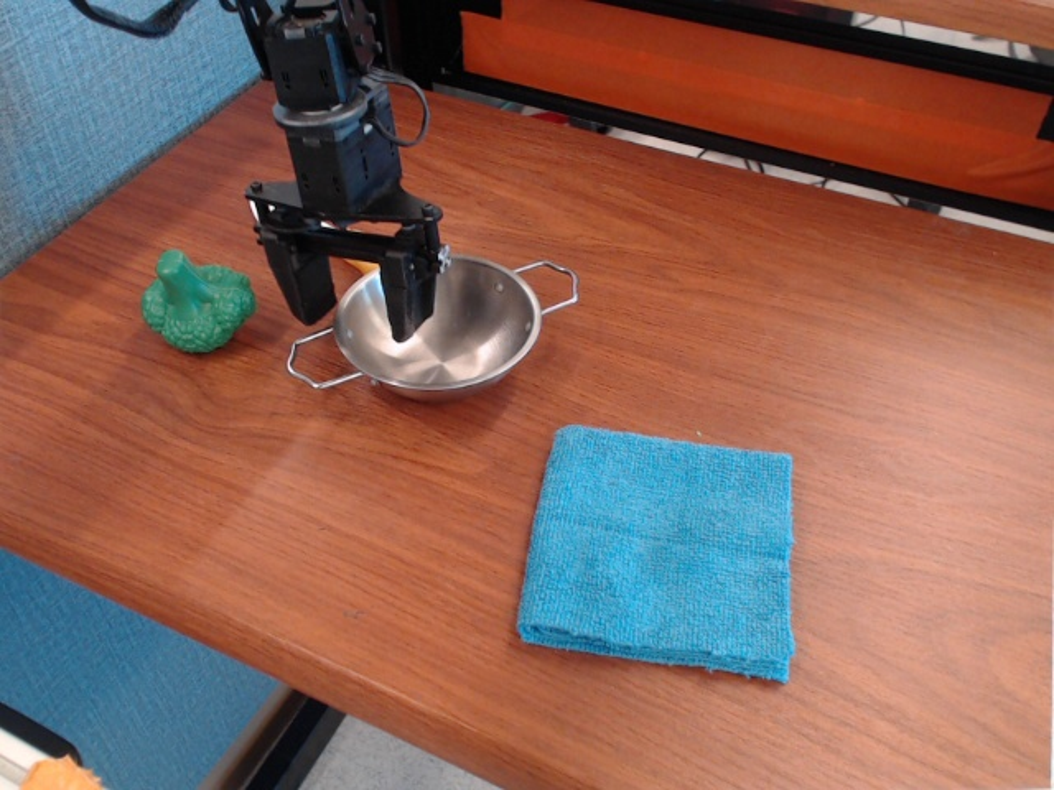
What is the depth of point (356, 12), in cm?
41.0
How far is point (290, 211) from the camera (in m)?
0.473
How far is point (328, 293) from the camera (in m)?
0.508
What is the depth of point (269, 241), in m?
0.469
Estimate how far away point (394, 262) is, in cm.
44.5
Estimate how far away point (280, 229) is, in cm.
46.8
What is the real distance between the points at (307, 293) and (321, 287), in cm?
1.3
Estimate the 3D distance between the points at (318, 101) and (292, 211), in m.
0.073
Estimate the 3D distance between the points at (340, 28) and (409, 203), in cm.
7.9
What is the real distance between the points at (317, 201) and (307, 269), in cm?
5.0
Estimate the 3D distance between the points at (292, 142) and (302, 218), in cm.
5.6
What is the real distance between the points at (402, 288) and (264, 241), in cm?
7.3
